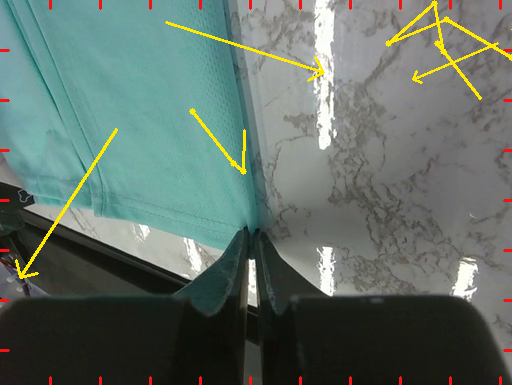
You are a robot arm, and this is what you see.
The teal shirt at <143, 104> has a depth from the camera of 14.9 cm.
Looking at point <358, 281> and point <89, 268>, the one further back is point <89, 268>.
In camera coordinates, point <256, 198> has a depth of 14.2 cm.
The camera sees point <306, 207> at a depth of 12.9 cm.
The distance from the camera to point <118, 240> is 24.1 cm.
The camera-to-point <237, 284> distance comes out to 8.6 cm.
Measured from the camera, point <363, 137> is 10.3 cm away.
